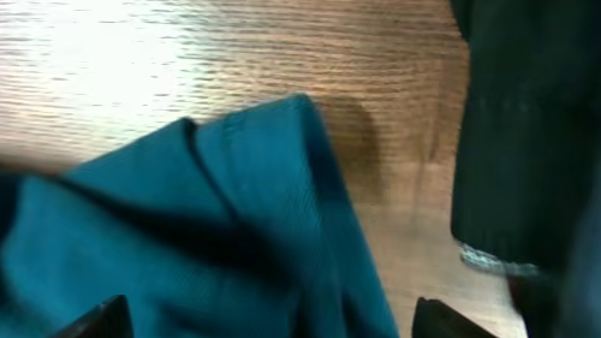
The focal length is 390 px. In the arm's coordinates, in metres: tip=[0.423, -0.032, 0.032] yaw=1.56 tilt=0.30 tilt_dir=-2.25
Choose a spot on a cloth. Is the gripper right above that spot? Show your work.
Cloth: pixel (201, 224)
Spot straight below the gripper: (305, 257)
Offset right in the picture ~ -0.037 m
Offset up in the picture ~ 0.008 m
Picture right, in the arm's axes = (cos(yaw), sin(yaw)) = (cos(1.56), sin(1.56)) = (0.011, 1.000)
Picture up, in the arm's axes = (-sin(yaw), cos(yaw)) = (-1.000, 0.011)
Move = offset right * picture right + offset up * picture up = -0.037 * (0.011, 1.000) + 0.008 * (-1.000, 0.011) = (-0.008, -0.037) m
New position = tip + move = (0.423, -0.032) + (-0.008, -0.037) = (0.415, -0.069) m
Distance to move = sqrt((-0.008)**2 + (-0.037)**2) = 0.038 m
Lined up (within 0.02 m)? 0.038 >= 0.02, so no
